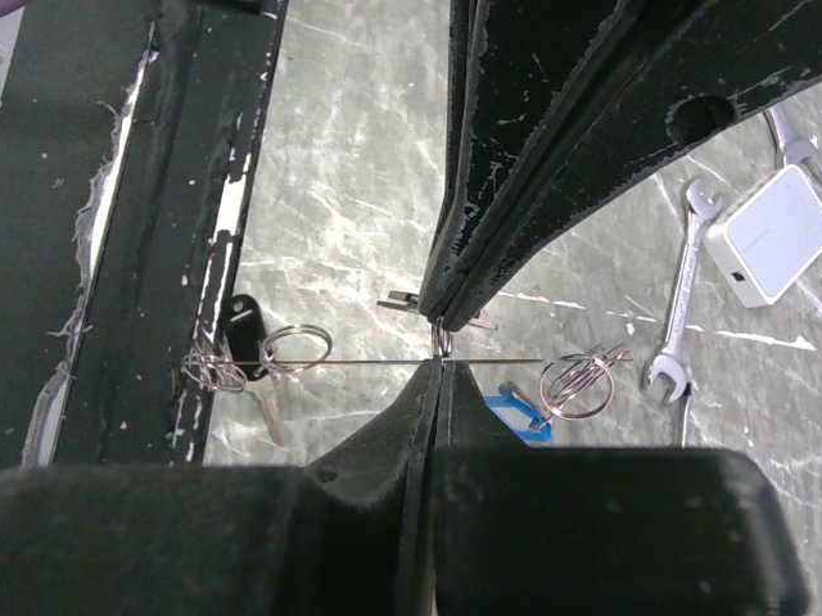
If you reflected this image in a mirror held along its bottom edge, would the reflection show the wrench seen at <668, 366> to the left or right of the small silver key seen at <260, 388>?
Right.
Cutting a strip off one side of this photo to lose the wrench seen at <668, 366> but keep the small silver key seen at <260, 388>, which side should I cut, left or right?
Right.
